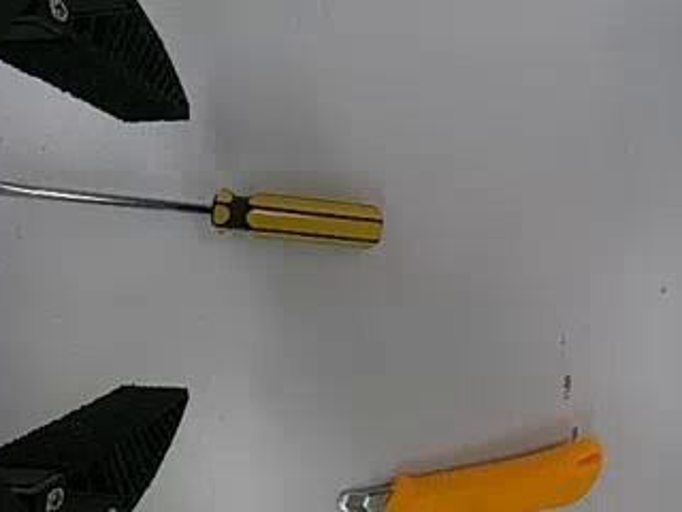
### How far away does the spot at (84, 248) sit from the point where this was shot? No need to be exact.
225 millimeters

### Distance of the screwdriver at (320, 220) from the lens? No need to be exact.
211 millimeters

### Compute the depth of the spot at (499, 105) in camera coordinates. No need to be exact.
226 millimeters

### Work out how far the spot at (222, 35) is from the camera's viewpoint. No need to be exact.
208 millimeters

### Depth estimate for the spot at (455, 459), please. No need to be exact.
271 millimeters

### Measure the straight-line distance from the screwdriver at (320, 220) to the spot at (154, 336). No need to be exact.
105 millimeters

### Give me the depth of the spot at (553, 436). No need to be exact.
274 millimeters

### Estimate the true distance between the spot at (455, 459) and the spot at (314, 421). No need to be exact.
89 millimeters

